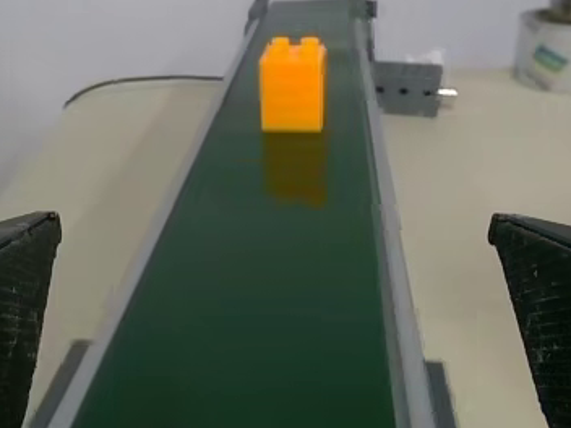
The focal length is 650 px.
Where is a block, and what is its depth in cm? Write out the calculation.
Pixel: (291, 65)
Edges: (292, 42), (292, 132)
Size in pixels = 132 - 42 = 90 px
Physical size ≈ 4.1 cm
Depth = focal length · physical size / size in pixels = 650 · 4.1 / 90 = 29.6 cm
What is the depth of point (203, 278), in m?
0.205
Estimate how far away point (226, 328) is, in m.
0.183
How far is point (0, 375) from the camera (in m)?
0.078
